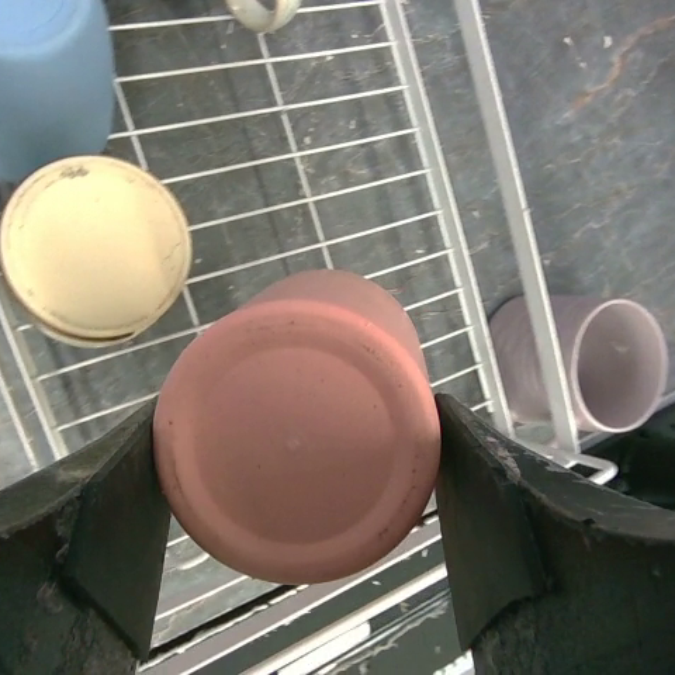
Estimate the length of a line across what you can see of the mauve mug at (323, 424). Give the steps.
Actual size: about 5.8 cm
Edge pixels: (158, 464), (433, 398)
Size in pixels = sqrt((433 - 158)^2 + (464 - 398)^2) = 283 px
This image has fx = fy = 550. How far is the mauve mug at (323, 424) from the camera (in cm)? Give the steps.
Distance = focal length * actual size / size in pixels = 550 * 5.8 / 283 = 11.3 cm
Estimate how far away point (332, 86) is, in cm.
36.8
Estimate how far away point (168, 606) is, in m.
0.331
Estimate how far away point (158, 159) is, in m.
0.324
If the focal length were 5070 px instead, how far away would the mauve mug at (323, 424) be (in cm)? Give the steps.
Distance = focal length * actual size / size in pixels = 5070 * 5.8 / 283 = 103.9 cm
